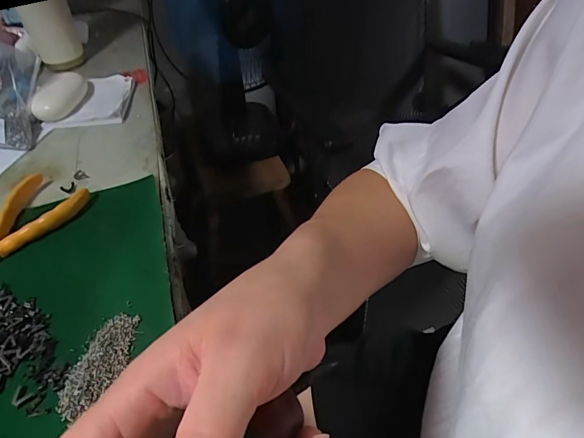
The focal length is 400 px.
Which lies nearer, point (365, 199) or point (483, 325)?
point (483, 325)

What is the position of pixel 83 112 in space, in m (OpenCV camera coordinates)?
(-0.284, -0.145, 0.532)

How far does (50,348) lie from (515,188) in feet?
1.099

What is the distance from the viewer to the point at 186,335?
144 mm

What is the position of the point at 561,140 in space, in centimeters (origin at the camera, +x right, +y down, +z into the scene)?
(13.2, -3.9, 20.8)

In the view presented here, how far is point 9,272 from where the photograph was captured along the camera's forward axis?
352 millimetres

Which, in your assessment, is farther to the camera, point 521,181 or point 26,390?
point 26,390

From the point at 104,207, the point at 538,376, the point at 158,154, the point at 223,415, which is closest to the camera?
the point at 223,415

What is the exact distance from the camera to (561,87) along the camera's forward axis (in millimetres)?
206

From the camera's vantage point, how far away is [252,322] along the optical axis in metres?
0.141

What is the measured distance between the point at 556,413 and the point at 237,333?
14.2cm

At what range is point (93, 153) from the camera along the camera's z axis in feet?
1.557

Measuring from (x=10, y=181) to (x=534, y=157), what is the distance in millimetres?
501

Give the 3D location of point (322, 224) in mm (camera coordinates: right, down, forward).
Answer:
(17, 3, 237)

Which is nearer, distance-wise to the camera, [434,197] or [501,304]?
[501,304]

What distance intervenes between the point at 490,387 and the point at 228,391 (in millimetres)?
141

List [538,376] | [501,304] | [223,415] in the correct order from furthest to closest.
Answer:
[501,304] → [538,376] → [223,415]

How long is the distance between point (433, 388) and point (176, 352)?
0.267 metres

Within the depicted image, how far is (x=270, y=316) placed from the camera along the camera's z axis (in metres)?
0.146

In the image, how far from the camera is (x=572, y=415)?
17.2 cm

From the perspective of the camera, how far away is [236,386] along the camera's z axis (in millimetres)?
125

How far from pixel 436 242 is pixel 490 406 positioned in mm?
129

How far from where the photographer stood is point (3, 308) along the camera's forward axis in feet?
1.047
